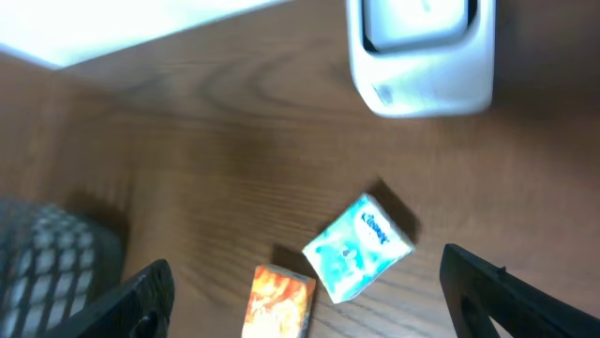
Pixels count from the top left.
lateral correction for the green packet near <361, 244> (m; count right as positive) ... 0.047
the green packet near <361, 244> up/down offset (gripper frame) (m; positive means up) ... -0.076
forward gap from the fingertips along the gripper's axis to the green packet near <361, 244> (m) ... 0.112
